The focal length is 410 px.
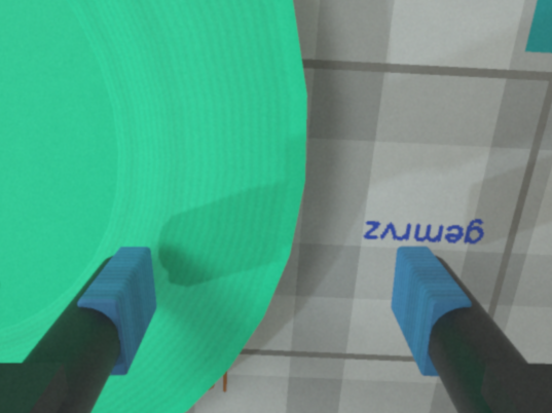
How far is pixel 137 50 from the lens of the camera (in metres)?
0.100

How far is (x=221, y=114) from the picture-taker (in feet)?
0.330

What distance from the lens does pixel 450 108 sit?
11.4cm

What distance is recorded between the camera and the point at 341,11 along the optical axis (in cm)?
10.4

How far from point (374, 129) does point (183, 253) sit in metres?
0.064

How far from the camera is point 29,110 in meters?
0.109

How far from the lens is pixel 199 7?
9.2 cm

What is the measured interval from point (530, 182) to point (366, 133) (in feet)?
0.168

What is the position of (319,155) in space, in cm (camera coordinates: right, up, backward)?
(1.2, 1.5, -11.8)

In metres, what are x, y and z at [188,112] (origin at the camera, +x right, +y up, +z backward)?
(-0.022, 0.024, -0.102)

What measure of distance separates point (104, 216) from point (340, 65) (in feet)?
0.259

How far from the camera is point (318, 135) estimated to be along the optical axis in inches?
4.57

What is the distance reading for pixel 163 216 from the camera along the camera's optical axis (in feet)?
0.375

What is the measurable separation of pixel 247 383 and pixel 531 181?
4.44 inches

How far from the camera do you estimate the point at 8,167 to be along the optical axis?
114mm

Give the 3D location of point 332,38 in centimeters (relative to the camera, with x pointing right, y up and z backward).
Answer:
(1.5, 4.4, -10.7)
